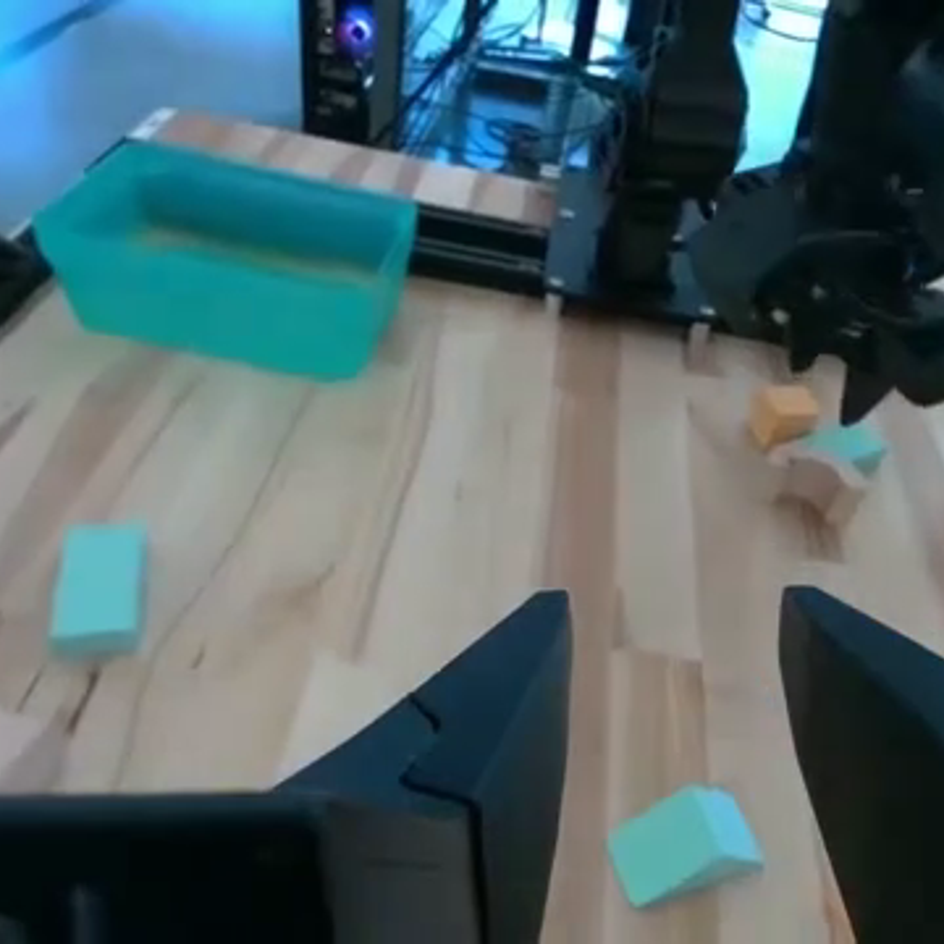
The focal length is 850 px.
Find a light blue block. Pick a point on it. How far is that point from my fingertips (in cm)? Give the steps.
Where the fingertips would meet: at (675, 630), depth ≈ 11.0 cm
Light blue block: at (100, 575), depth ≈ 35.8 cm
Forward = object depth - fingertip depth = 35.8 - 11.0 = 24.8 cm
Right of the fingertips ≈ -22.0 cm
Down from the fingertips ≈ 2.1 cm
Total distance = √(forward² + right² + down²) = √(24.8² + (-22.0)² + 2.1²) = 33.2 cm
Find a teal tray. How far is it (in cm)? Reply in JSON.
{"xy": [153, 226], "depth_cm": 56.7}
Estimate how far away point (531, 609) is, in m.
0.10
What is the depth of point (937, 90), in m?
0.29
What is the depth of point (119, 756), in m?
0.32
